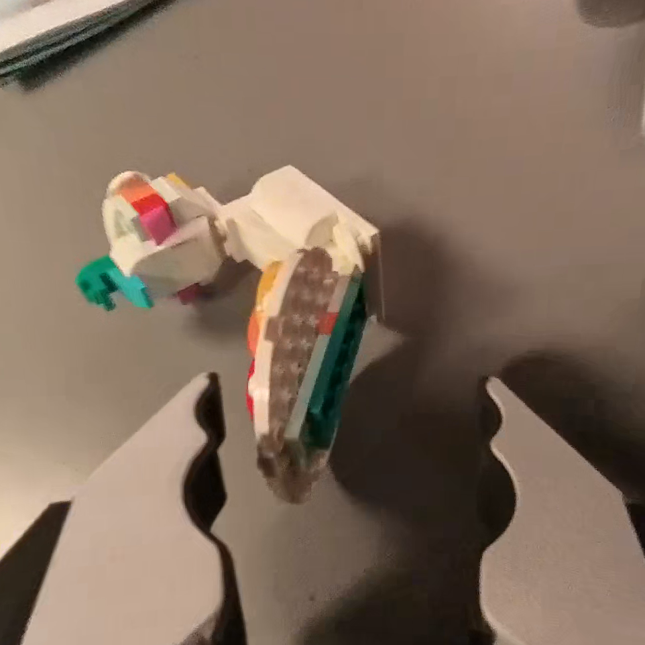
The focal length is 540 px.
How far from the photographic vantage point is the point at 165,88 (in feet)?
0.911

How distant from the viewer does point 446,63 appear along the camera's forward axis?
0.248 m

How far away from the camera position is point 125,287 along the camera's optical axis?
0.570 feet

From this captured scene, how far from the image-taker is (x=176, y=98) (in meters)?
0.272

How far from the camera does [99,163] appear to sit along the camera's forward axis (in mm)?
258

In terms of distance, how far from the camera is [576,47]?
237 mm

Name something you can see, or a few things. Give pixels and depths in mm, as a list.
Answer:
- small brick model [270, 278]: 126 mm
- grey table [479, 243]: 193 mm

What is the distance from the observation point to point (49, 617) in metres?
0.067

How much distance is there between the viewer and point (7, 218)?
250 mm

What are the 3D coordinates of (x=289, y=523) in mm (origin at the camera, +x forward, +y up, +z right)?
(150, -60, -9)

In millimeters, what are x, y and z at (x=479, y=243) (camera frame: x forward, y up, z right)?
(193, 24, 55)
